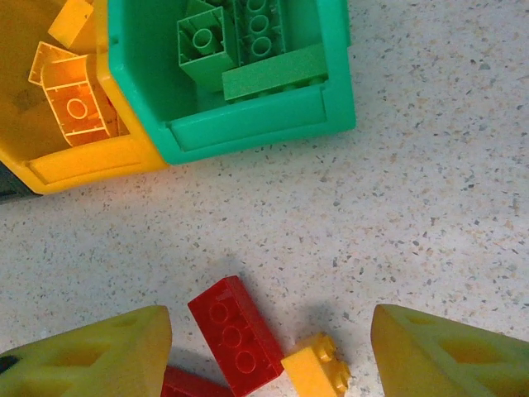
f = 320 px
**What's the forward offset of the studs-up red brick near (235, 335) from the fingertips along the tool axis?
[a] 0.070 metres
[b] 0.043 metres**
[a] 0.070 metres

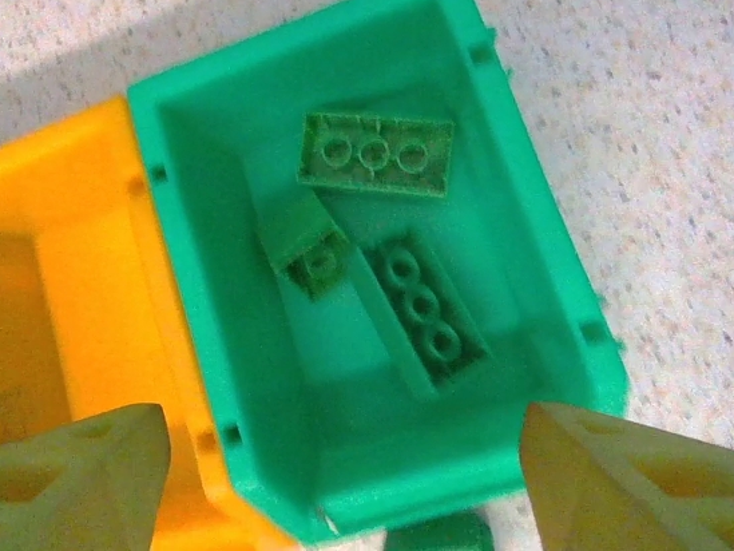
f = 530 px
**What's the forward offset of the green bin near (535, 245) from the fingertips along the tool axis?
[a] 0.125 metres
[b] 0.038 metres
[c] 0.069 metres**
[c] 0.069 metres

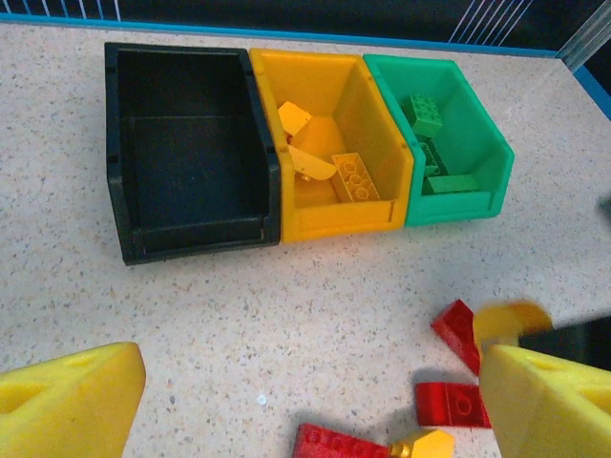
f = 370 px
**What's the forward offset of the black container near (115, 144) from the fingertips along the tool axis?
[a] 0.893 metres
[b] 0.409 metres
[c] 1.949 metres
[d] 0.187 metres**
[d] 0.187 metres

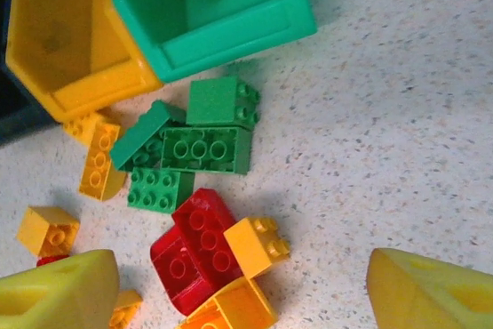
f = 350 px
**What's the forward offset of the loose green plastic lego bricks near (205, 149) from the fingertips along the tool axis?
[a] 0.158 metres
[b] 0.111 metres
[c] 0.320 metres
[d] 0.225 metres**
[a] 0.158 metres

